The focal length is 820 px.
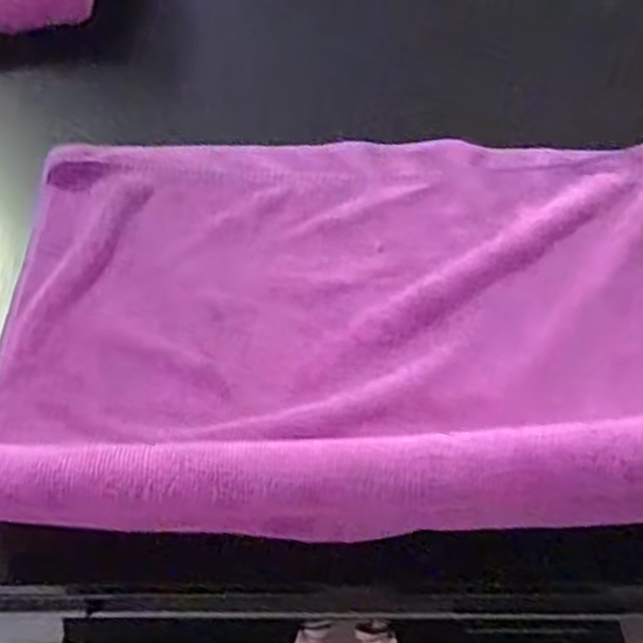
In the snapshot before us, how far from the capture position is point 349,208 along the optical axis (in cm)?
42.3

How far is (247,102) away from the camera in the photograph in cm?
253.0

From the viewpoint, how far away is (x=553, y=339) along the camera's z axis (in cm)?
37.6

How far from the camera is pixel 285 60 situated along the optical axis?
8.276 ft

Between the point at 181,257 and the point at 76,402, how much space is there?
87 millimetres

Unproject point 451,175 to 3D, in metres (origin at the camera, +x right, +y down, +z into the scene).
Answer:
(0.066, -0.072, 0.433)

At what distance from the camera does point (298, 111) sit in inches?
102.14

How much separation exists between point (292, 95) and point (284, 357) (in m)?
2.310

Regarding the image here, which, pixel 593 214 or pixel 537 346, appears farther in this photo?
pixel 593 214

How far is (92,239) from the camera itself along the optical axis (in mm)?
411

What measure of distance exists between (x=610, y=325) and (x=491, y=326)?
2.12 inches

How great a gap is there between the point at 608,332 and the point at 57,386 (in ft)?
0.827

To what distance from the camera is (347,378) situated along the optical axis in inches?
14.56

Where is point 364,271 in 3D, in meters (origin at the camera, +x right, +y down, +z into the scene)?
(0.021, -0.022, 0.402)

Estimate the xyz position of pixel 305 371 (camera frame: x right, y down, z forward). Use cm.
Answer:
(-0.7, 2.4, 37.3)

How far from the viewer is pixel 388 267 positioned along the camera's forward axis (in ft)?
1.323

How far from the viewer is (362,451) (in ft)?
0.674

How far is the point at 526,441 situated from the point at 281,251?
0.223 m

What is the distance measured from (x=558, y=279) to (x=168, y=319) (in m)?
0.185
